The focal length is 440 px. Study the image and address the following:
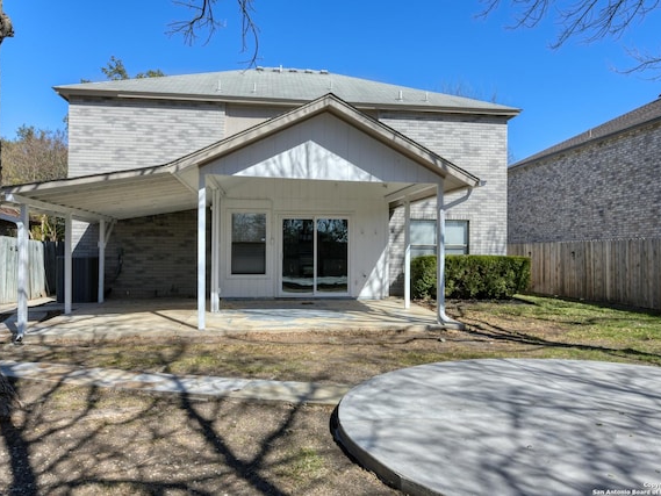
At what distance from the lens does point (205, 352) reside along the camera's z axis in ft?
21.3

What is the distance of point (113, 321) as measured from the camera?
8.40 meters

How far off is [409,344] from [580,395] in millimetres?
3194

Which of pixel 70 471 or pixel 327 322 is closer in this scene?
pixel 70 471

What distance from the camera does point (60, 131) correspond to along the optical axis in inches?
969

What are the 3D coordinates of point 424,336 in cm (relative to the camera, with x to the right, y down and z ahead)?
(169, 159, 790)

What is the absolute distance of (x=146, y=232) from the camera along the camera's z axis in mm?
12474

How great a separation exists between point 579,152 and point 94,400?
65.9 feet

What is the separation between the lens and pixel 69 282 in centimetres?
932

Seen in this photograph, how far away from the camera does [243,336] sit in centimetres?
754

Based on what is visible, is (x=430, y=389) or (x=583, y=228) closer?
(x=430, y=389)

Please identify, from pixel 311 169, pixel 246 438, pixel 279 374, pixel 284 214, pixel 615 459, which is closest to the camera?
pixel 615 459

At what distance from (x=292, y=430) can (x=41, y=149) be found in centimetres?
2537

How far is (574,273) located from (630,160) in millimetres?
5427

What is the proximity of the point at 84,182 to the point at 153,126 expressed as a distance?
6.36 m

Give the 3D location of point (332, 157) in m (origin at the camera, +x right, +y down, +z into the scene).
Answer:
(0.04, -1.66, 7.97)

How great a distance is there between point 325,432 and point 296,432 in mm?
246

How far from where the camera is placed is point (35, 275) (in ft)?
46.4

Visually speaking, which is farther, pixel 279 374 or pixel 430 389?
pixel 279 374

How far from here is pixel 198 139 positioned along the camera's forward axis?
12.6 metres

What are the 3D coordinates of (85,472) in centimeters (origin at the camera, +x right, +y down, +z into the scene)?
(-169, 155, 297)

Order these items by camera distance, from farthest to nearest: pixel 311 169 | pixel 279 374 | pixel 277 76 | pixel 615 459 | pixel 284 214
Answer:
1. pixel 277 76
2. pixel 284 214
3. pixel 311 169
4. pixel 279 374
5. pixel 615 459

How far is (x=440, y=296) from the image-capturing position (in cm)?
861
